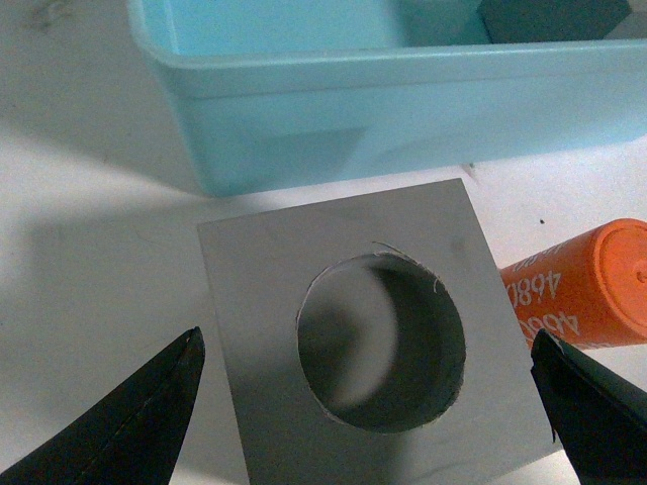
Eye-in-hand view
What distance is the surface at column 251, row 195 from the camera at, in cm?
About 20.7 centimeters.

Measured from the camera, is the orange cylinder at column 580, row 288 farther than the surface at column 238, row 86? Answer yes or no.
Yes.

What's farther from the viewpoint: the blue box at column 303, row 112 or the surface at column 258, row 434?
The blue box at column 303, row 112.

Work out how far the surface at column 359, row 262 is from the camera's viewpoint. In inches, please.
About 4.8 inches.

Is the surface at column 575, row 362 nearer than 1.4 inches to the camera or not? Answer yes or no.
No.

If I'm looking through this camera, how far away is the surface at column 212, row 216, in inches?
About 7.9 inches.

